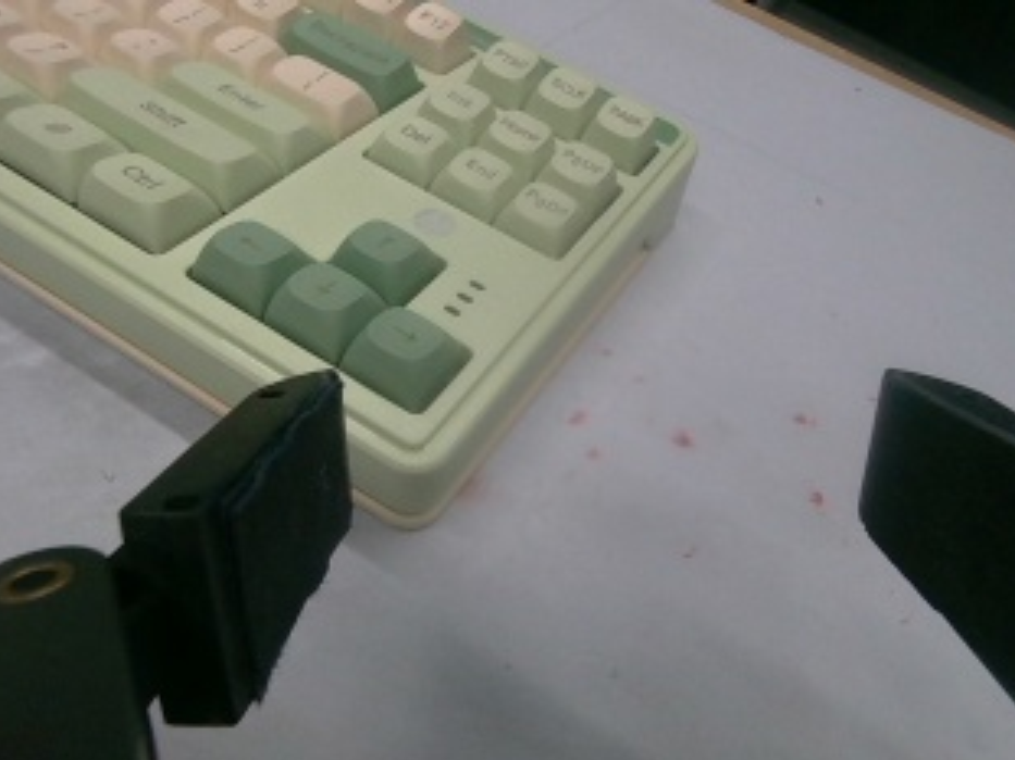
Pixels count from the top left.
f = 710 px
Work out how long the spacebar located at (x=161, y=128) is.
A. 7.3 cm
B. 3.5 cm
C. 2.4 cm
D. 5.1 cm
D
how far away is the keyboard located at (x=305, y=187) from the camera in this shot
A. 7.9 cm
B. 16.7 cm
B
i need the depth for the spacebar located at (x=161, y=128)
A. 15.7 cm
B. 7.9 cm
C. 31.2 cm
A
